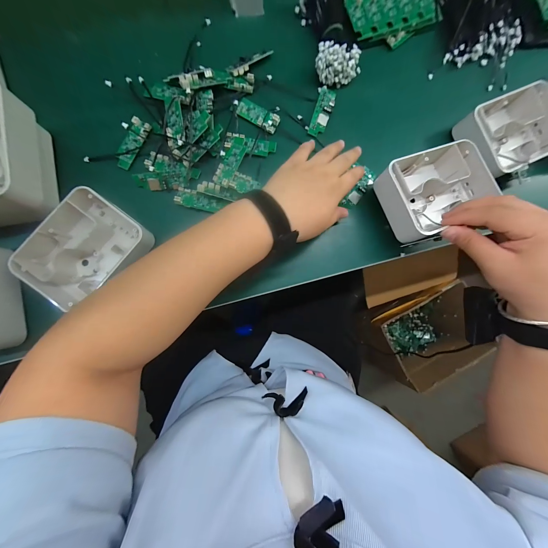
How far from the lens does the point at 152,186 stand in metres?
0.31

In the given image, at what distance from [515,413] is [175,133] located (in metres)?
0.54

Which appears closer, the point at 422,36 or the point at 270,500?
the point at 270,500

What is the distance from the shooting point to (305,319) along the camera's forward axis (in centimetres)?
55.0

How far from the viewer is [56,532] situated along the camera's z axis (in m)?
0.13

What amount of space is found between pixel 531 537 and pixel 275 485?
0.647ft

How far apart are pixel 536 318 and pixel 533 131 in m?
0.32

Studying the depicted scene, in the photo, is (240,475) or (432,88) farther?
(432,88)

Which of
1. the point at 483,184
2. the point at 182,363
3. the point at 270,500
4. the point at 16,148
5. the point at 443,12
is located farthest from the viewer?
the point at 182,363

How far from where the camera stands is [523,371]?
0.26 m

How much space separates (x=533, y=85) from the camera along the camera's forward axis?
320 millimetres

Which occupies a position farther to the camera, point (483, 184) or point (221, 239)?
point (483, 184)

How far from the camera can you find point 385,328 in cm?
92.4

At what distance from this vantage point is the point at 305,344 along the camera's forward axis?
44.5 centimetres

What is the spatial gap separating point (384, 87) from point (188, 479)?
0.54m

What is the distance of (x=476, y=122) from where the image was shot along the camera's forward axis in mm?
313

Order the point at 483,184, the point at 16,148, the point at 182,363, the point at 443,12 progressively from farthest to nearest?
the point at 182,363 → the point at 443,12 → the point at 483,184 → the point at 16,148

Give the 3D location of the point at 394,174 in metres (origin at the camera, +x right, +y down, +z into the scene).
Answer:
(0.142, -0.117, 0.275)

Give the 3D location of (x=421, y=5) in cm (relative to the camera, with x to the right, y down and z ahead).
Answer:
(21.2, -38.5, 33.4)

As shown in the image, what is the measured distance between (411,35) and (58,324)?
579mm

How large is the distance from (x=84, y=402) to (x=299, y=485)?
0.18 metres

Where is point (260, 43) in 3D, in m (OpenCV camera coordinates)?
(-0.020, -0.340, 0.345)

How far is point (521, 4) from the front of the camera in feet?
1.19
